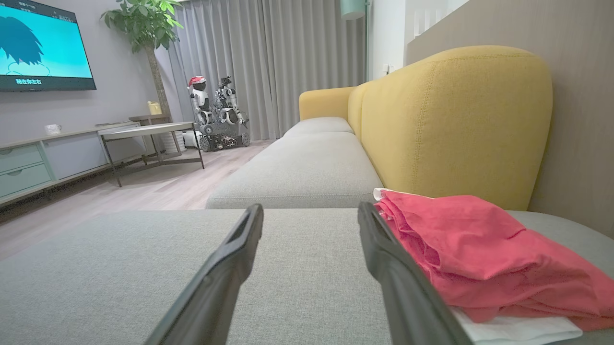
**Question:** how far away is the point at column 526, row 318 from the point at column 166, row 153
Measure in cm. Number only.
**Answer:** 378

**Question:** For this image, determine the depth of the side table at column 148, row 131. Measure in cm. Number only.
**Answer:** 194

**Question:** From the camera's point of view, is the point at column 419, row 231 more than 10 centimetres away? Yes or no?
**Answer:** yes

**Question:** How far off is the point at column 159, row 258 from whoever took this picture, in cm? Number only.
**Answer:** 35

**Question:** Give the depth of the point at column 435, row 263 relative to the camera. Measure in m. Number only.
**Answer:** 0.21

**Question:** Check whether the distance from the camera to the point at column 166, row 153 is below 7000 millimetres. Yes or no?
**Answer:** yes

